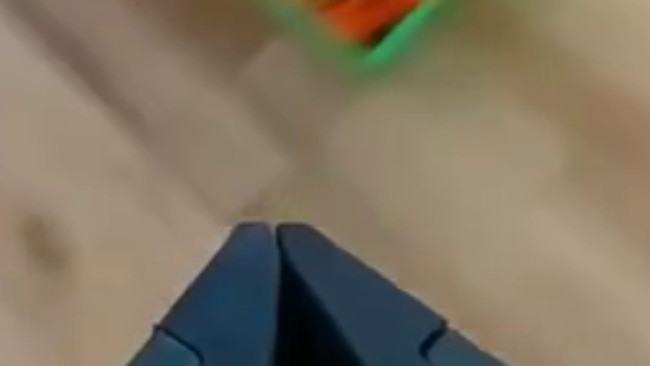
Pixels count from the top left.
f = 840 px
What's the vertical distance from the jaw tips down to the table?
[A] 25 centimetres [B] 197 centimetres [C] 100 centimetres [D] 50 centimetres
A

